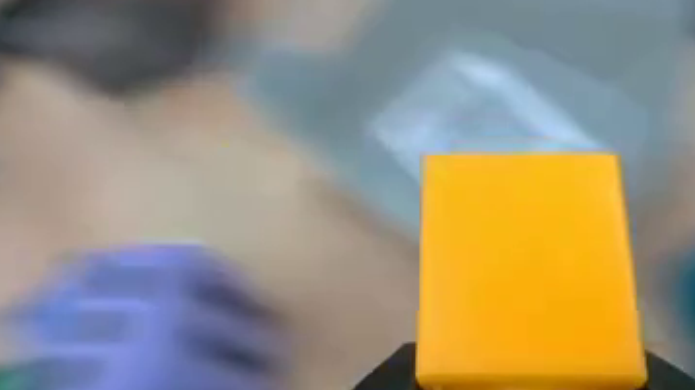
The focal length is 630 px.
Give me the range from the camera to the spot at (645, 307). About 25.0 centimeters.
Work out how far the spot at (179, 305) is from the spot at (365, 356). About 9.0 centimeters.
ok so the spot at (210, 183) and the spot at (365, 356), which one is further away from the camera in this shot The spot at (210, 183).
What is the depth value of the spot at (66, 181)? About 49.0 centimeters.
Estimate how far from the lens the spot at (608, 140) is. About 29.5 centimeters.
